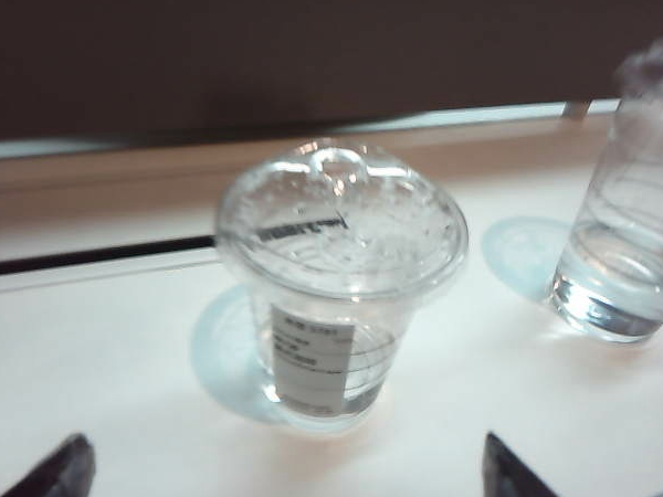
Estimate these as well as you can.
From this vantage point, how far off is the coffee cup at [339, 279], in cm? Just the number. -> 17.7
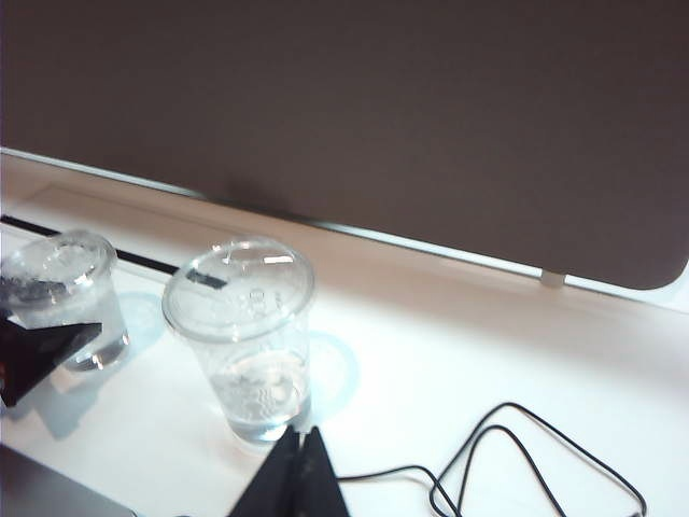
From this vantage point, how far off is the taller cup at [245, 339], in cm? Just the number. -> 28.3
